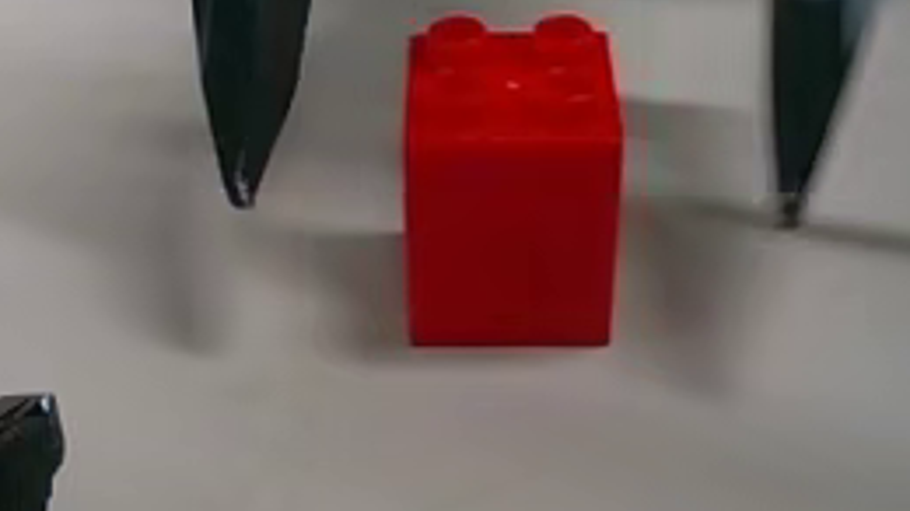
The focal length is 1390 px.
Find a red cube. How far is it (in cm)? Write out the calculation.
Pixel: (512, 183)
Edges: (512, 33), (512, 348)
Span in the image = 348 - 33 = 315 px
Actual span ≈ 4.7 cm
Distance = focal length × actual span / span in the image = 1390 × 4.7 / 315 = 20.7 cm
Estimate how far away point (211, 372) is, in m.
0.208
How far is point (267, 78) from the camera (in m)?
0.221
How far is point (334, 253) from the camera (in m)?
0.229
